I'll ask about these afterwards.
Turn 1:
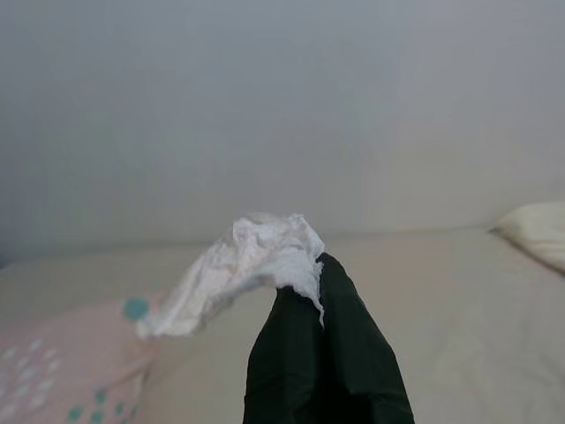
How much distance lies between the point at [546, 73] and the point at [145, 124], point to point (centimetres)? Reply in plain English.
Roughly 91.3 cm.
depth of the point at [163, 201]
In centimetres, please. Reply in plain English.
83.2 cm, roughly.
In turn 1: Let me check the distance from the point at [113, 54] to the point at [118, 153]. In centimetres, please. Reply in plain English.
About 20.9 cm.
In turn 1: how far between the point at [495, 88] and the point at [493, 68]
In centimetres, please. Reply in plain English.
4.5 cm
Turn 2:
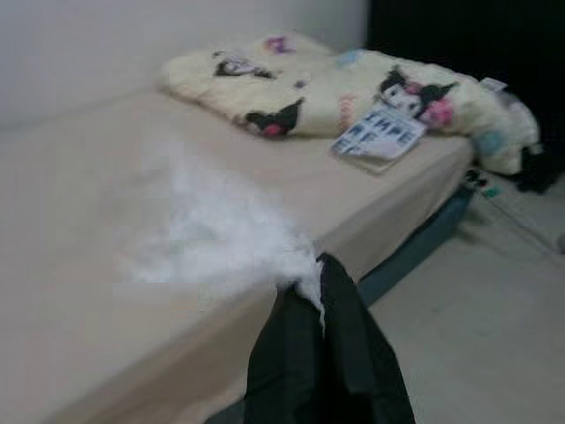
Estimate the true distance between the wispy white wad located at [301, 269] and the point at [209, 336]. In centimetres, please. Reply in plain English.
Just about 53.2 cm.
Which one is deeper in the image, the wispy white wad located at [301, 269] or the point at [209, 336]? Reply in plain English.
The point at [209, 336], by depth.
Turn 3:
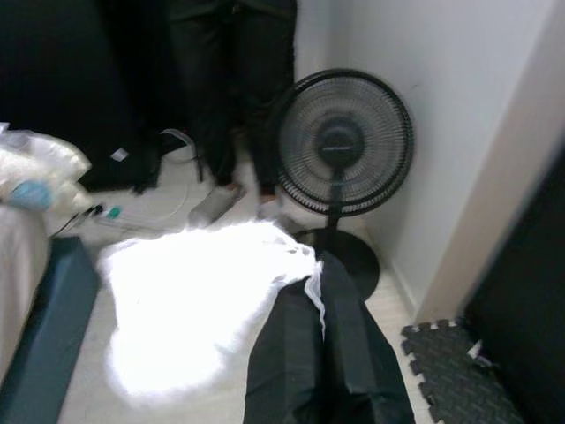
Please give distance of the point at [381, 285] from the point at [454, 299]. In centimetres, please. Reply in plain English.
Looks like 21.3 cm.
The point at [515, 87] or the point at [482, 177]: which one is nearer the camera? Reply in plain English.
The point at [515, 87], it seems.
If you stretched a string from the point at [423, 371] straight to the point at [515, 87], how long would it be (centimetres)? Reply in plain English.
approx 66.6 cm
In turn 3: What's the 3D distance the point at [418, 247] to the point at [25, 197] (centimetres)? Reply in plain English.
I get 88.9 cm.
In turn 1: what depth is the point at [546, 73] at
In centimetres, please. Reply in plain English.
Depth: 82.6 cm.
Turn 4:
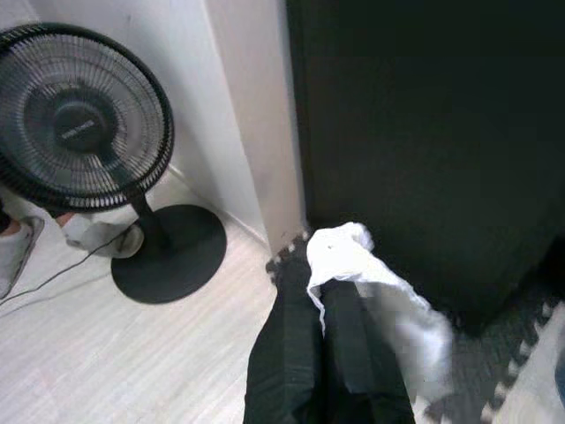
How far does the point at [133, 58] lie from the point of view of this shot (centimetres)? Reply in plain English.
Estimated at 62.3 cm.
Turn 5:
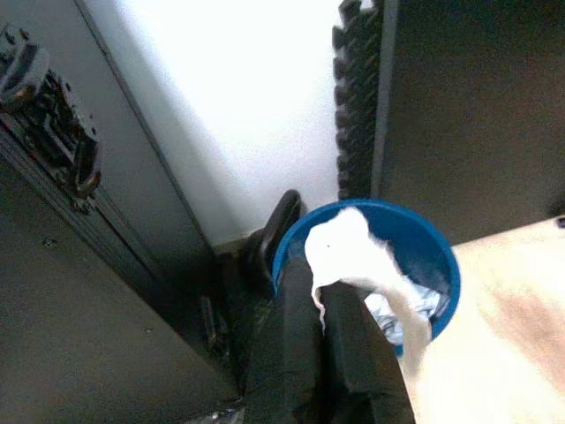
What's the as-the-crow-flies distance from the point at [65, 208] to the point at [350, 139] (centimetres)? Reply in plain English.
Close to 52.5 cm.
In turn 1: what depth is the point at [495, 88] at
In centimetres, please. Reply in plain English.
82.4 cm or so.
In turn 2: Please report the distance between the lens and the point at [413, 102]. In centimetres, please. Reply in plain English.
Roughly 89.8 cm.
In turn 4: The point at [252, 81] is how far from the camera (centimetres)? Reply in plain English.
59.3 cm.
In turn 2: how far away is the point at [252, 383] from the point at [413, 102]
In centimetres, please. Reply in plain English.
Roughly 94.3 cm.
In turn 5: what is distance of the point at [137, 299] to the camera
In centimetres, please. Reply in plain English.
34.3 cm from the camera.
